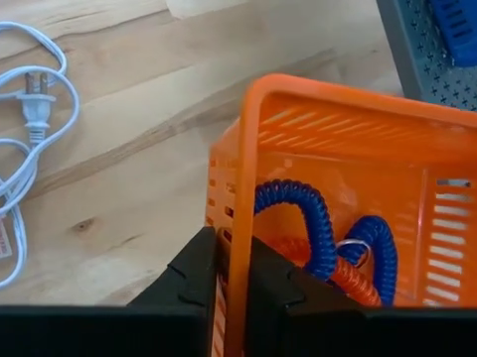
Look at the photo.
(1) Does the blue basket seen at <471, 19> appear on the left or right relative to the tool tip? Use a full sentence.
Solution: The lateral correction needed for the blue basket seen at <471, 19> is to the right.
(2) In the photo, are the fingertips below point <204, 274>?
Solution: No.
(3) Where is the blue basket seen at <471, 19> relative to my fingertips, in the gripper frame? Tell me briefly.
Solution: You'd move 17.1 cm right, 8.4 cm up and 13.6 cm forward.
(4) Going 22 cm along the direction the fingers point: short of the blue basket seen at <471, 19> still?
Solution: no
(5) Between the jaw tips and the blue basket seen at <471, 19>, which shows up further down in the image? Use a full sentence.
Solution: In the image, the jaw tips appear further down.
